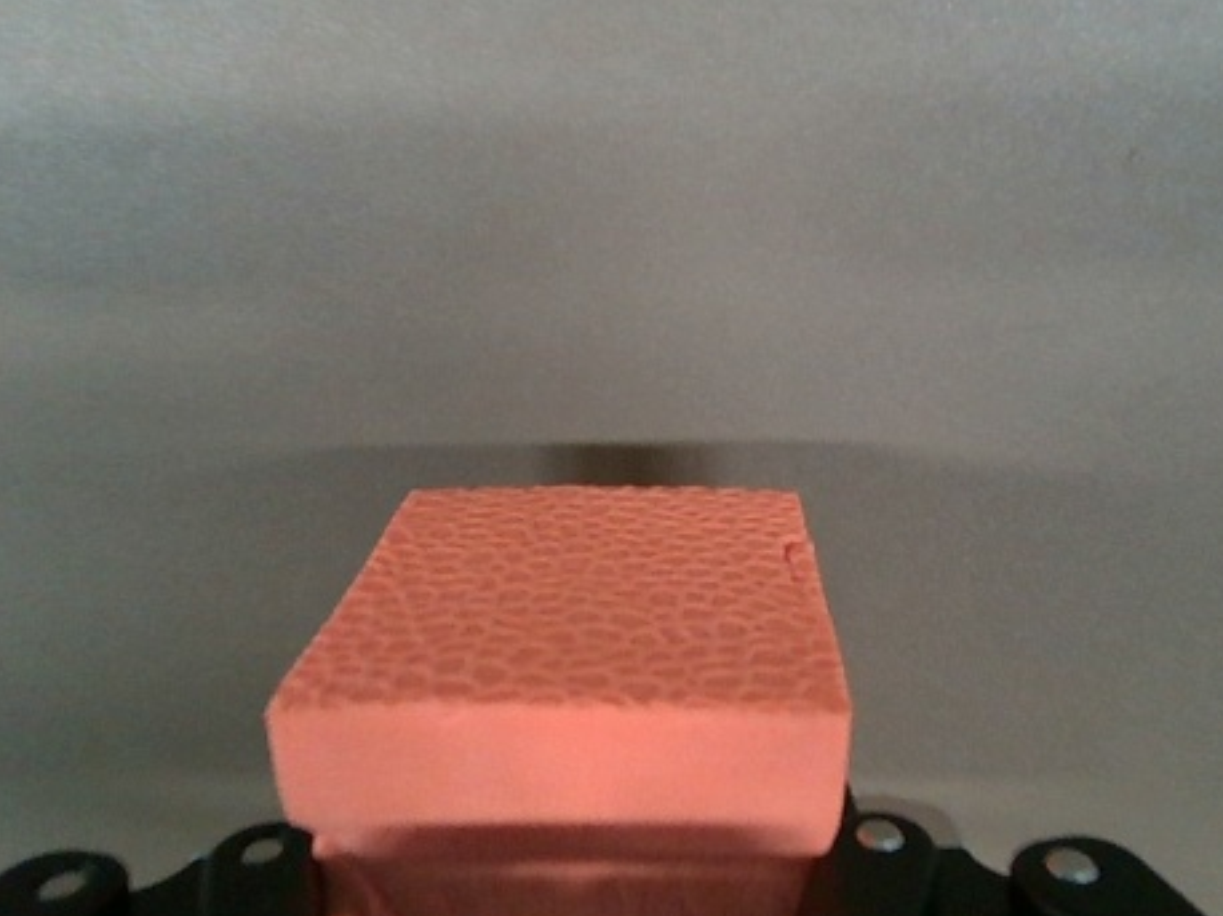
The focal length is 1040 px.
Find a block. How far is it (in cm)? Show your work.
Location: (570, 652)
Opposite edges: (296, 663), (846, 673)
Size in pixels = √((846 − 296)² + (673 − 663)²) = 550 px
Physical size ≈ 6.1 cm
Depth = focal length × physical size ÷ size in pixels = 1040 × 6.1 ÷ 550 = 11.5 cm
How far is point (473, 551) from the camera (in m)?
0.140
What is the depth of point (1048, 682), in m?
0.205
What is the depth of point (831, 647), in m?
0.118
